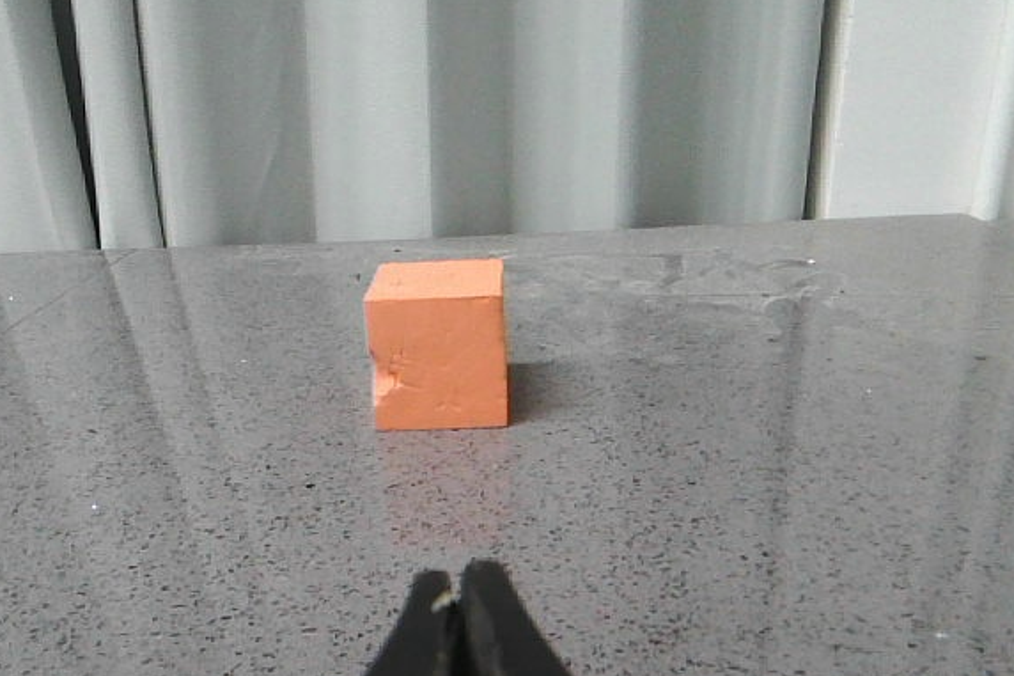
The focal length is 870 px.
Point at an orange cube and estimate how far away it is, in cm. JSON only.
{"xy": [435, 313], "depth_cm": 36.5}
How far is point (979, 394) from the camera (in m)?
0.389
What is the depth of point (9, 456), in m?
0.386
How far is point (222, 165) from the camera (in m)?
0.716
